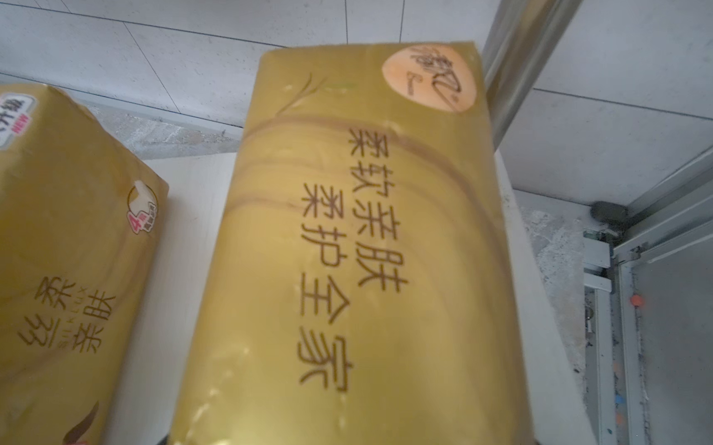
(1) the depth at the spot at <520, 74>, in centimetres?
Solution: 12
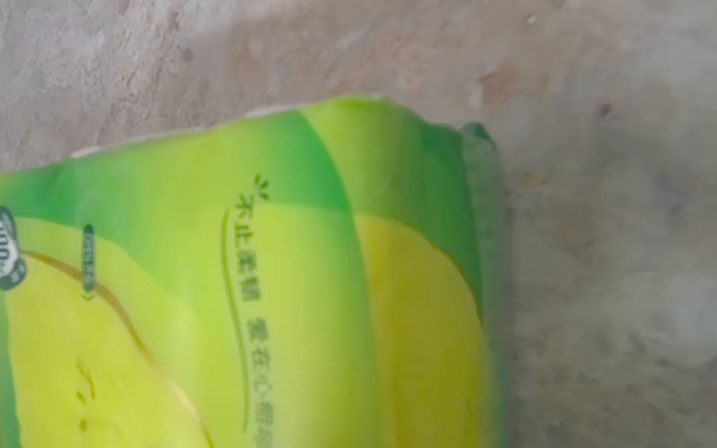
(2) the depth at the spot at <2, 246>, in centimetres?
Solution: 14
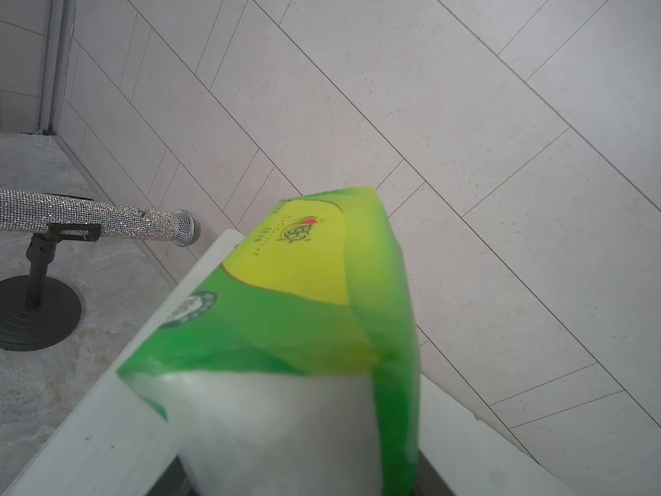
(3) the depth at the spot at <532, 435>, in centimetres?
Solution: 39
